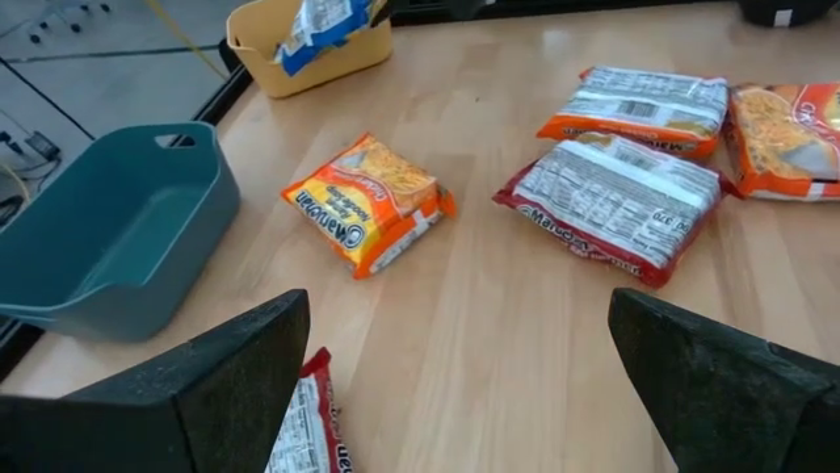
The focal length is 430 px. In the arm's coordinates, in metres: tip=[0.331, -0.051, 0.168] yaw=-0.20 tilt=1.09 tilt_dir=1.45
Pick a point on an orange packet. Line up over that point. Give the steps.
Orange packet: at (782, 129)
Going straight down, the gripper lands: below the picture
Offset right in the picture ≈ 0.238 m
Offset up in the picture ≈ 0.210 m
Picture right, in the arm's axes = (cos(yaw), sin(yaw)) = (cos(-0.20), sin(-0.20)) = (0.980, -0.199)
Picture up, in the arm's axes = (-sin(yaw), cos(yaw)) = (0.199, 0.980)
Move = offset right × picture right + offset up × picture up = 0.238 × (0.980, -0.199) + 0.210 × (0.199, 0.980) = (0.275, 0.158) m
Target = tip + move = (0.331, -0.051) + (0.275, 0.158) = (0.606, 0.107) m
Distance to move = √(0.275² + 0.158²) = 0.317 m
Lined up before moving (within 0.02 m)? 0.317 ≥ 0.02, so no
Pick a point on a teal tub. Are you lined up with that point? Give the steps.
Teal tub: at (109, 243)
Going straight down, the gripper lands: below the picture
Offset right in the picture ≈ -0.349 m
Offset up in the picture ≈ 0.217 m
Picture right, in the arm's axes = (cos(yaw), sin(yaw)) = (cos(-0.20), sin(-0.20)) = (0.980, -0.199)
Picture up, in the arm's axes = (-sin(yaw), cos(yaw)) = (0.199, 0.980)
Move = offset right × picture right + offset up × picture up = -0.349 × (0.980, -0.199) + 0.217 × (0.199, 0.980) = (-0.299, 0.282) m
Target = tip + move = (0.331, -0.051) + (-0.299, 0.282) = (0.032, 0.231) m
Distance to move = √((-0.299)² + 0.282²) = 0.411 m
Lined up (within 0.02 m)? 0.411 ≥ 0.02, so no
